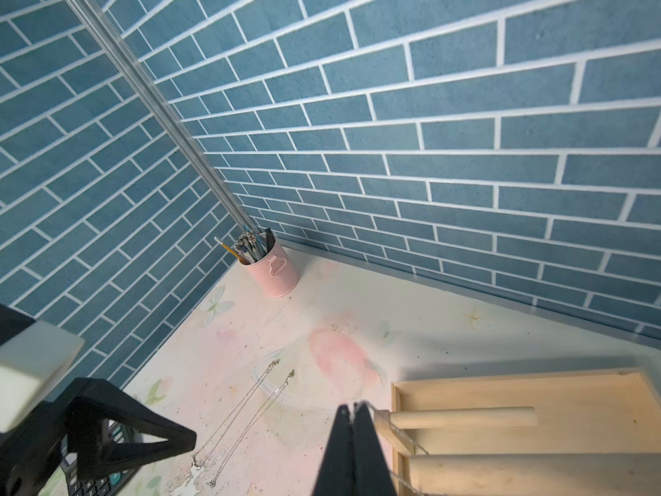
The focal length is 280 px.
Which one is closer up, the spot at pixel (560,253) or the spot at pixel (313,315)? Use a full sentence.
Checking the spot at pixel (560,253) against the spot at pixel (313,315), the one with less depth is the spot at pixel (560,253).
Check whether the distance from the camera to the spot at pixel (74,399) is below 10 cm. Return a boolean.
False
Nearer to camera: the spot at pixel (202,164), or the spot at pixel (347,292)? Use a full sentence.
From the camera's viewpoint, the closer of the spot at pixel (202,164) and the spot at pixel (347,292) is the spot at pixel (347,292).
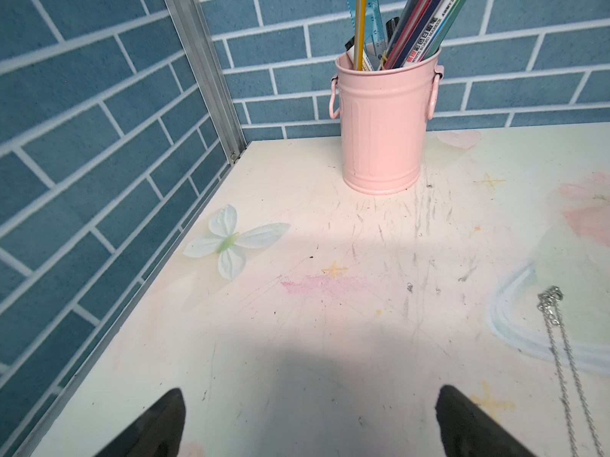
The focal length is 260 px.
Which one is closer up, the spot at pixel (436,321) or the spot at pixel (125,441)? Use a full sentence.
Checking the spot at pixel (436,321) against the spot at pixel (125,441), the one with less depth is the spot at pixel (125,441).
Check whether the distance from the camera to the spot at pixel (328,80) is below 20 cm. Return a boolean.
False
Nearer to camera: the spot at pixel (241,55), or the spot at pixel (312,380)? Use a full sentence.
From the camera's viewpoint, the closer of the spot at pixel (241,55) and the spot at pixel (312,380) is the spot at pixel (312,380).
